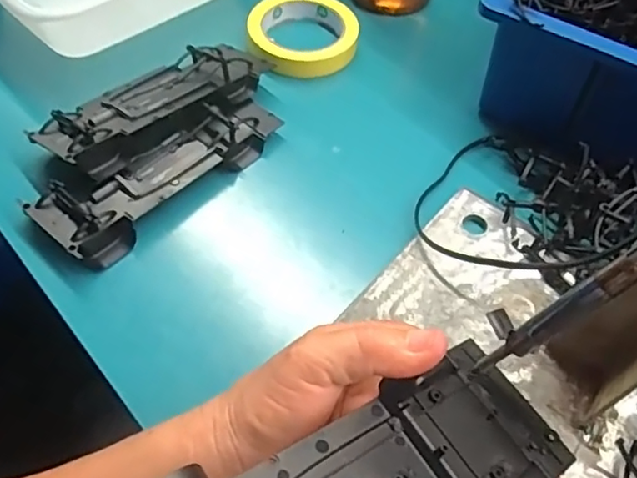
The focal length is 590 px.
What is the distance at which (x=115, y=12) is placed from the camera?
504 mm

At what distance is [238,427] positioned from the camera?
0.863 ft

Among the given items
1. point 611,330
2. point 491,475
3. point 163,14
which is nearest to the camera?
point 491,475

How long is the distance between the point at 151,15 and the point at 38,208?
0.233m

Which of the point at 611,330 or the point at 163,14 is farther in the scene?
the point at 163,14

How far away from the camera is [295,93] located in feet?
1.684

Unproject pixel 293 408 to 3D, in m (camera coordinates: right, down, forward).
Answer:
(-0.011, 0.073, 0.257)

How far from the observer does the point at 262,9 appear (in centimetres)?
55.0

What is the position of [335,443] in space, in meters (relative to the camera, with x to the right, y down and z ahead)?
(0.007, 0.083, 0.241)

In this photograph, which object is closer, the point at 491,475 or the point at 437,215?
the point at 491,475

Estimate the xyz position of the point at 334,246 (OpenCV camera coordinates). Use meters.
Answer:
(0.012, 0.005, 0.425)

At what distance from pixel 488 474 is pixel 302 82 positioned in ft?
1.226

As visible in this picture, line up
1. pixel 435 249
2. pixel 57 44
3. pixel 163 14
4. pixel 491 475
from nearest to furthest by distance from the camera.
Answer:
pixel 491 475
pixel 435 249
pixel 57 44
pixel 163 14

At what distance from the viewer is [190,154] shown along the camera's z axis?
440 mm

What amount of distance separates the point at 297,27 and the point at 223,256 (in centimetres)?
26.7

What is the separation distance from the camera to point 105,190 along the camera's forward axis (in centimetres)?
41.1

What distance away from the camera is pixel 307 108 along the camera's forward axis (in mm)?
505

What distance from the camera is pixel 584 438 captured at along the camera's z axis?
0.349m

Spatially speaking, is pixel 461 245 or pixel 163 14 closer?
pixel 461 245

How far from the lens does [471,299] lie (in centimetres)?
39.9

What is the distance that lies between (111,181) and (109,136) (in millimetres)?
32

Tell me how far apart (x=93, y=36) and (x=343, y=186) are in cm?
25.7

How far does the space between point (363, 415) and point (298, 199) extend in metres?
0.228
